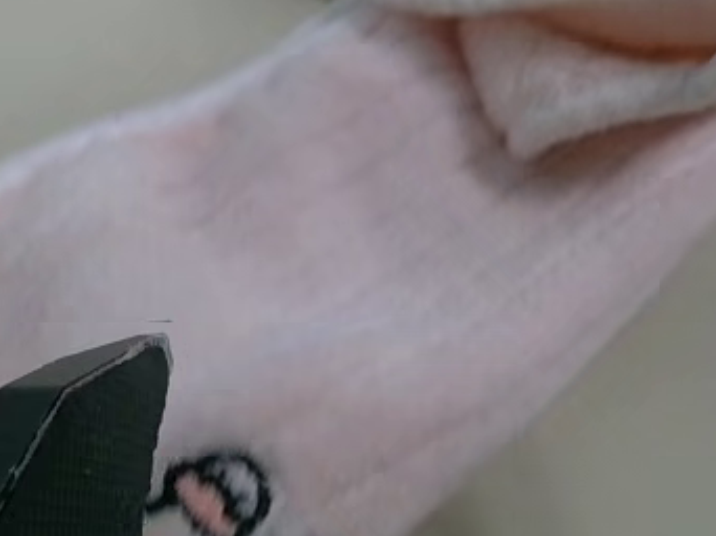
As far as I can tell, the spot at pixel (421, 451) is 13.7 cm from the camera.
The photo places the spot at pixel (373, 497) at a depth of 13.0 cm.
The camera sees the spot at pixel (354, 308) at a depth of 15.1 cm.
